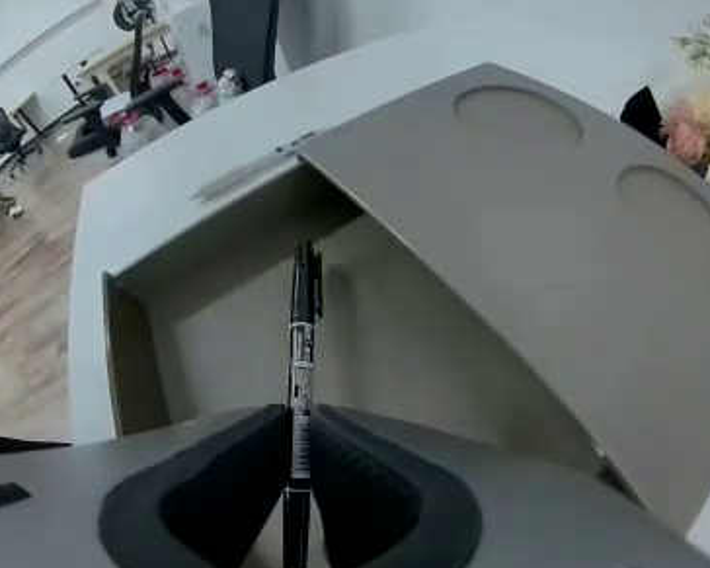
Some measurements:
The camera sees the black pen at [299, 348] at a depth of 0.129 m.
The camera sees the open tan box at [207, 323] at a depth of 0.158 m.
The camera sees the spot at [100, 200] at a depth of 0.245 m.
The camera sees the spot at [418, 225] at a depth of 0.122 m.
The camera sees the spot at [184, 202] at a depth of 0.219 m.
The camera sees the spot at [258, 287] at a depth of 0.168 m.
